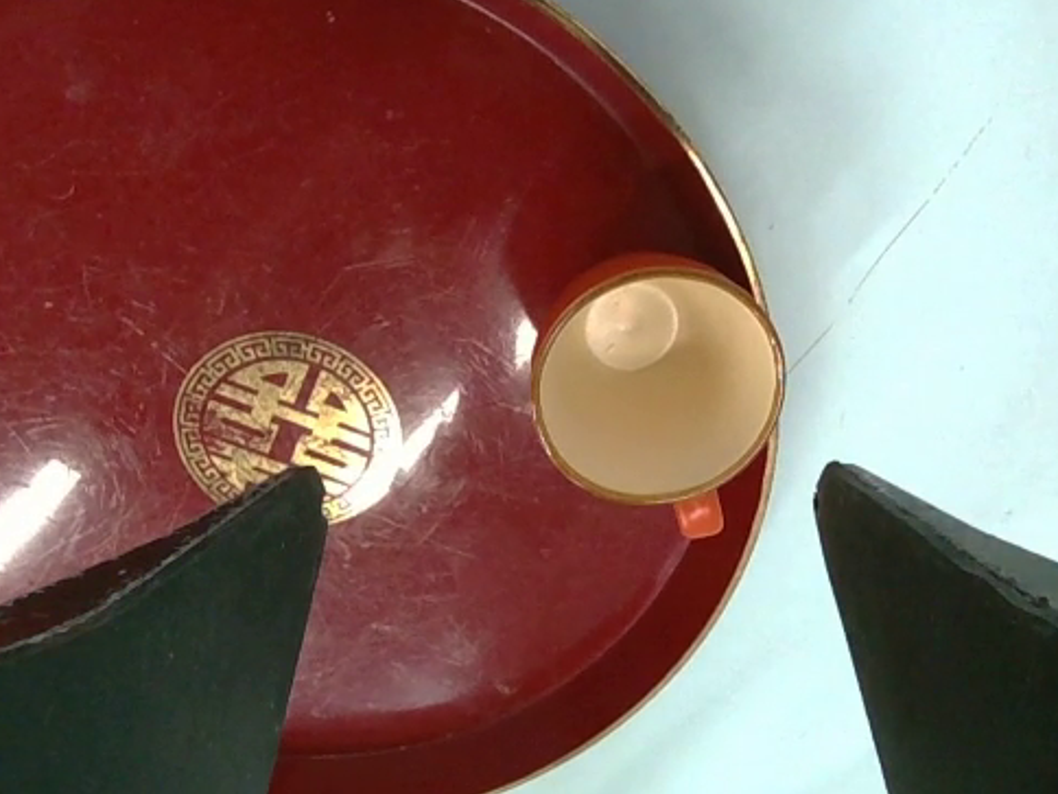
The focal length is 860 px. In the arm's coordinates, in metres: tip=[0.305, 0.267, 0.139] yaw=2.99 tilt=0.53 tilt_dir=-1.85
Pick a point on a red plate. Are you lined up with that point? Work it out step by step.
Red plate: at (130, 182)
Spot straight below the gripper: (543, 353)
Offset right in the image ≈ -0.111 m
Offset up in the image ≈ 0.035 m
Image right, in the arm's axes = (cos(yaw), sin(yaw)) = (cos(2.99), sin(2.99)) = (-0.989, 0.151)
Image up, in the arm's axes = (-sin(yaw), cos(yaw)) = (-0.151, -0.989)
Move = offset right × image right + offset up × image up = -0.111 × (-0.989, 0.151) + 0.035 × (-0.151, -0.989) = (0.104, -0.051) m
Goal = tip + move = (0.305, 0.267) + (0.104, -0.051) = (0.409, 0.216) m
Length of the move = √(0.104² + (-0.051)²) = 0.116 m
Lined up (within 0.02 m)? 0.116 ≥ 0.02, so no
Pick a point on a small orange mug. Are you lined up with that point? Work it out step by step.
Small orange mug: at (654, 379)
Spot straight below the gripper: (543, 353)
Offset right in the image ≈ 0.029 m
Offset up in the image ≈ -0.012 m
Image right, in the arm's axes = (cos(yaw), sin(yaw)) = (cos(2.99), sin(2.99)) = (-0.989, 0.151)
Image up, in the arm's axes = (-sin(yaw), cos(yaw)) = (-0.151, -0.989)
Move = offset right × image right + offset up × image up = 0.029 × (-0.989, 0.151) + (-0.012) × (-0.151, -0.989) = (-0.027, 0.016) m
Goal = tip + move = (0.305, 0.267) + (-0.027, 0.016) = (0.278, 0.283) m
Length of the move = √((-0.027)² + 0.016²) = 0.031 m
Lined up (within 0.02 m)? 0.031 ≥ 0.02, so no
